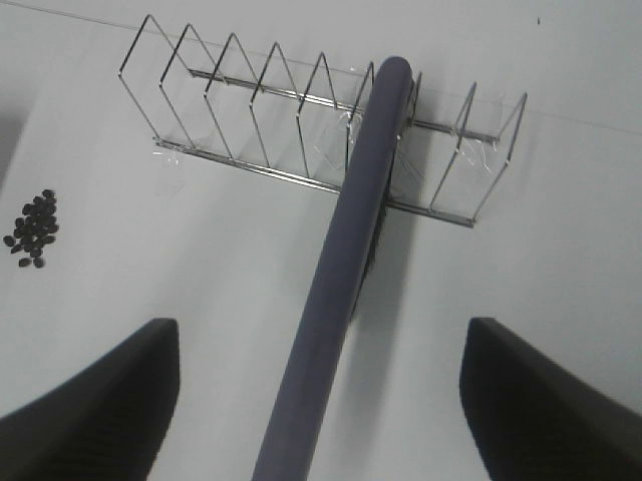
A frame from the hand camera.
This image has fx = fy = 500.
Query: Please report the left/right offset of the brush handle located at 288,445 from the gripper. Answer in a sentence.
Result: The lateral offset of the brush handle located at 288,445 from the gripper fingertips is 0.6 in left.
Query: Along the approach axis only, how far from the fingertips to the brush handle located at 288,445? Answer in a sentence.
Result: Along where the gripper points, the separation between its tips and the brush handle located at 288,445 is 4.1 in.
